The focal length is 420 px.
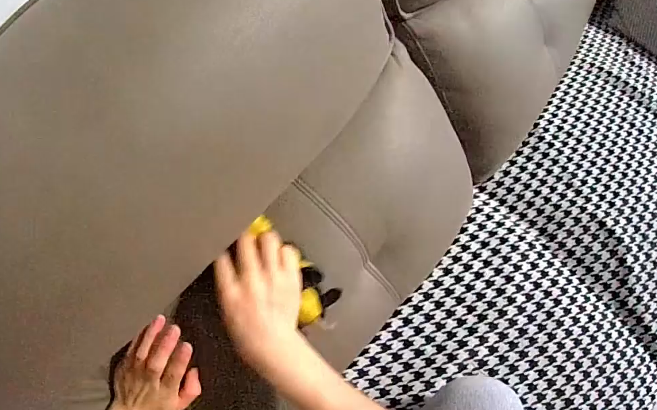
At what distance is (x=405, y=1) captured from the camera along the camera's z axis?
538mm

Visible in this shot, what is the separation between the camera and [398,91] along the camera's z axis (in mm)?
519

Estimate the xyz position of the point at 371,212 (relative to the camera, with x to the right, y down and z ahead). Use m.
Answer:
(0.052, 0.009, 0.494)

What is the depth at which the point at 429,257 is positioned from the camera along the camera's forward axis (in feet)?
1.932

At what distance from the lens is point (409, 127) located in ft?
1.730

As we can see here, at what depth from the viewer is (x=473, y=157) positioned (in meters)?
0.663

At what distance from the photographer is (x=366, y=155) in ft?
1.586

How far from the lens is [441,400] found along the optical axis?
0.440 meters

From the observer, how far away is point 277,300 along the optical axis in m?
0.385

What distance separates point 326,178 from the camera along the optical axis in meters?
0.458
